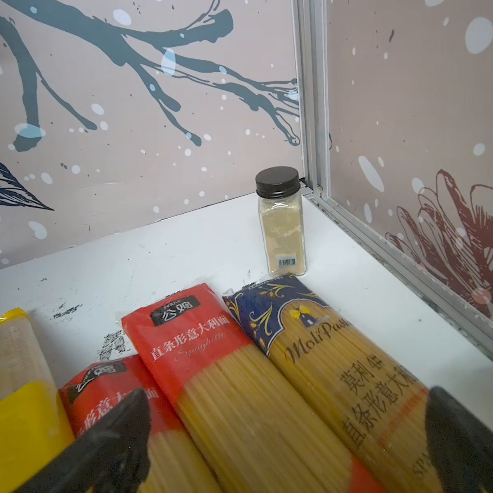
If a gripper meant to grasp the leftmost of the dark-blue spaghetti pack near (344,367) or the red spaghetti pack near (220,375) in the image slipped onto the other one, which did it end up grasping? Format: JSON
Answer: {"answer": "the dark-blue spaghetti pack"}
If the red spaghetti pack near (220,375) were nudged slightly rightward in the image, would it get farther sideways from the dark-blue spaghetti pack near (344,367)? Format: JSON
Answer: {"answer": "no"}
